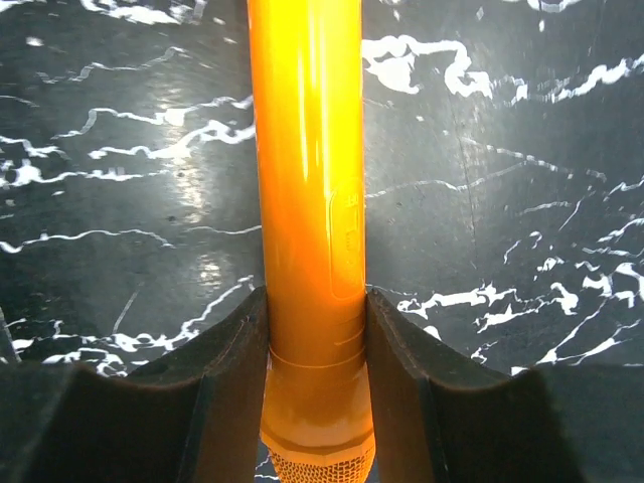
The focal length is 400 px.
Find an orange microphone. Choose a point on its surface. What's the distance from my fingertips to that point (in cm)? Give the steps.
Where the fingertips would meet: pixel (318, 298), depth ~ 14.9 cm
Orange microphone: pixel (305, 40), depth ~ 10.2 cm
Forward = object depth - fingertip depth = 10.2 - 14.9 = -4.7 cm
Right of the fingertips ~ -0.3 cm
Down from the fingertips ~ -7.3 cm
Distance = sqrt(forward**2 + right**2 + down**2) = sqrt((-4.7)**2 + (-0.3)**2 + (-7.3)**2) = 8.7 cm
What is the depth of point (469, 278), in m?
0.203
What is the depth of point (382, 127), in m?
0.179
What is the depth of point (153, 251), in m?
0.185
